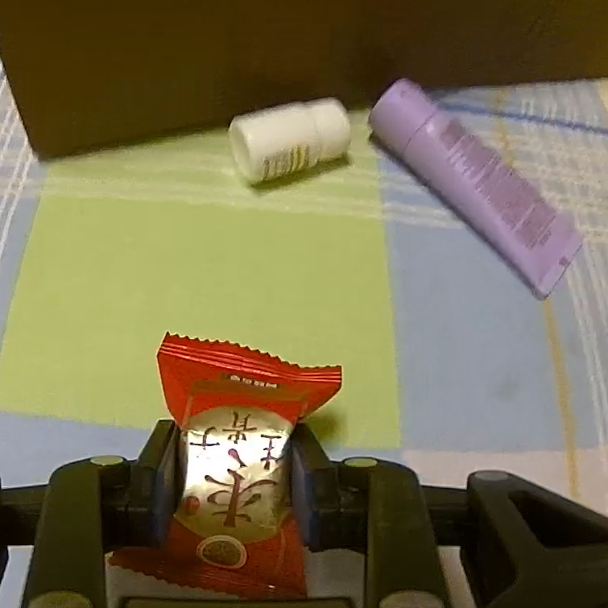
### To grasp the white pill bottle, what opening width is needed?
[A] 1.1 in
[B] 0.7 in
[C] 0.4 in
[A] 1.1 in

### Depth reading at the brown cardboard box?
[A] 8.5 in
[B] 15.5 in
[A] 8.5 in

### Which of these two is further from the camera: the purple tube, the red snack packet?
[A] the purple tube
[B] the red snack packet
[A] the purple tube

